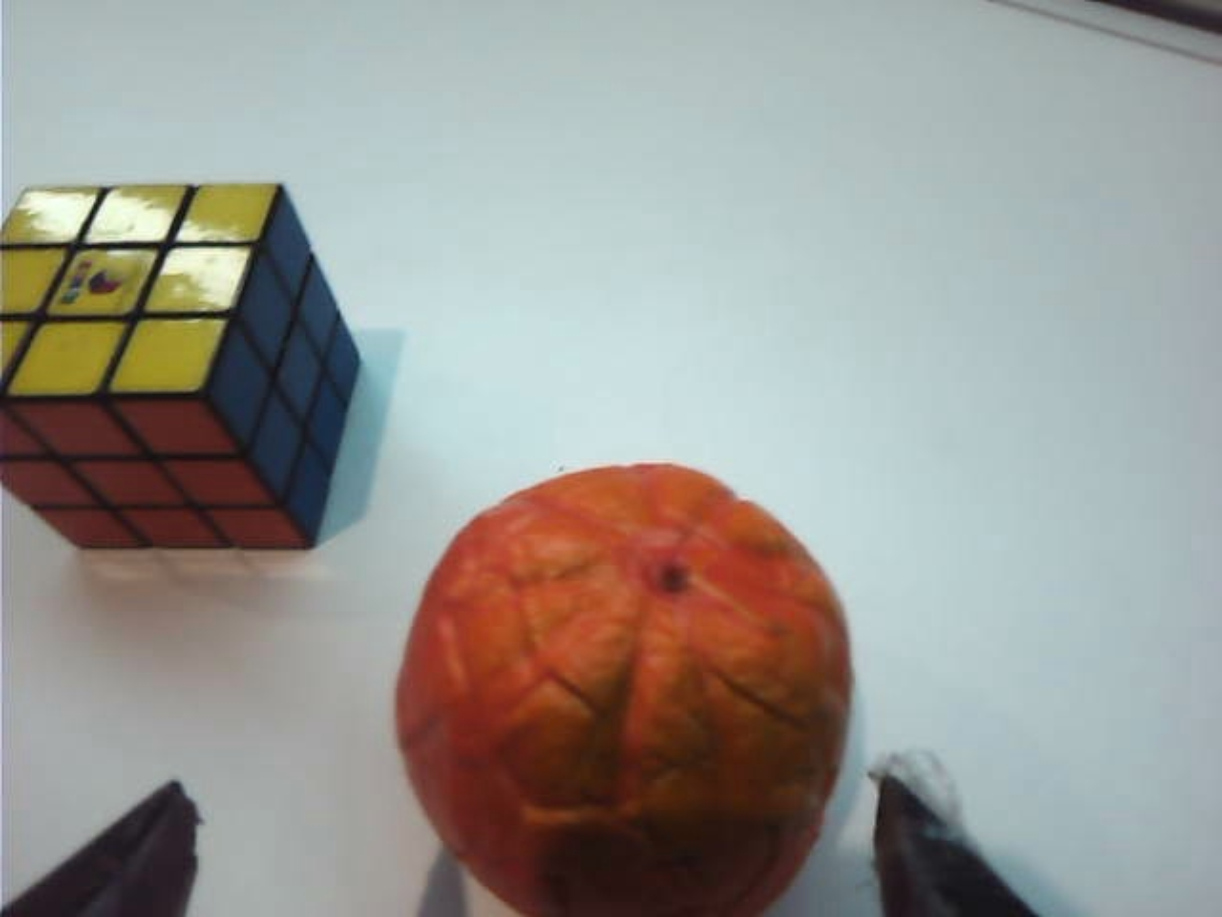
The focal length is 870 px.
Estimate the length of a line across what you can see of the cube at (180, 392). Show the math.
True size ≈ 7.9 cm
Endpoints: (180, 186), (180, 545)
Apparent size = 545 - 186 = 359 px
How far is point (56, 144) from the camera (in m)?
0.292
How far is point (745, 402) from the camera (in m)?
0.220
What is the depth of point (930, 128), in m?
0.275
